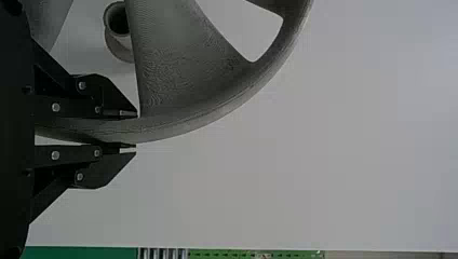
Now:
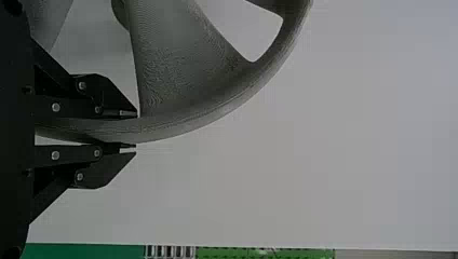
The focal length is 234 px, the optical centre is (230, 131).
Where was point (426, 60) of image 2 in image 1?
[387, 80]
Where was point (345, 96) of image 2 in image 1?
[316, 112]
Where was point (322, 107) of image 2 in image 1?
[295, 121]
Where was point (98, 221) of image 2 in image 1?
[92, 225]
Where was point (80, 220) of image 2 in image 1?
[75, 225]
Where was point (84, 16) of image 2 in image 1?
[83, 42]
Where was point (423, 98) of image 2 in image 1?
[387, 113]
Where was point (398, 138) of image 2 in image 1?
[364, 149]
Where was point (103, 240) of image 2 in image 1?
[96, 242]
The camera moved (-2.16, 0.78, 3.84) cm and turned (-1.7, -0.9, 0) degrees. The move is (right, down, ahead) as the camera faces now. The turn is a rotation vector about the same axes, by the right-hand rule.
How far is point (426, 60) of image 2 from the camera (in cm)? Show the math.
Same point in image 1: (387, 80)
Lens distortion: small
Without the rotation = (387, 80) rotated by (1.7, 0.9, 0) degrees = (394, 72)
Parallax in x = 394 - 426 = -32 px
Pixels from centre = 394 - 230 = 164 px
Depth = (focal length × move right - pixels from centre × move ahead) / parallax = (234 × (-2.16) - 164 × 3.84) / (-32) = (-505.44 - 629.76) / (-32) = -1135.2 / (-32) = 35.5 cm
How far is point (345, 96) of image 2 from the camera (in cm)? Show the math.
Same point in image 1: (316, 112)
Lens distortion: small
Without the rotation = (316, 112) rotated by (1.7, 0.9, 0) degrees = (320, 105)
Parallax in x = 320 - 345 = -25 px
Pixels from centre = 320 - 230 = 90 px
Depth = (focal length × move right - pixels from centre × move ahead) / parallax = (234 × (-2.16) - 90 × 3.84) / (-25) = (-505.44 - 345.6) / (-25) = -851.04 / (-25) = 34.0 cm
